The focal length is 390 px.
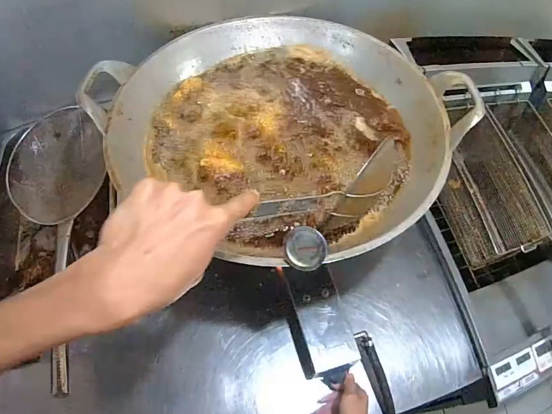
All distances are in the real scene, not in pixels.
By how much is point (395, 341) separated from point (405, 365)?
5.3cm

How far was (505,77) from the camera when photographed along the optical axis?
0.771 m

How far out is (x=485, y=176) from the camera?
85.1cm

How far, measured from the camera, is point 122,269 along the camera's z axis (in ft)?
0.778

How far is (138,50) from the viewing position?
2.458 ft

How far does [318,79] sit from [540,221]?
62.9cm

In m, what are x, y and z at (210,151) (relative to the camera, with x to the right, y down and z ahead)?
(-0.110, -0.094, 0.647)

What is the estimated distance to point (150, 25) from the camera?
2.369 feet

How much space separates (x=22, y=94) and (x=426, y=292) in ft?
3.224

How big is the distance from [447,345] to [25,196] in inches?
38.07

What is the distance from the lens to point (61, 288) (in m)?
0.221

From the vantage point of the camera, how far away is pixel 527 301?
0.787 meters

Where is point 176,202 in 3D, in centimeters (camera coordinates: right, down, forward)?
(-7.1, -0.3, 27.5)

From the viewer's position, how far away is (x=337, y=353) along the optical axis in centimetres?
64.0

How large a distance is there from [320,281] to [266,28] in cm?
53.8

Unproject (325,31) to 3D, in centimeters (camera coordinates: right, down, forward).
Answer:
(10.9, -37.5, 77.8)

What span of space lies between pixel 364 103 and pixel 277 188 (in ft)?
0.867

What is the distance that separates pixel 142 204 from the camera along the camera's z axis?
26.0cm
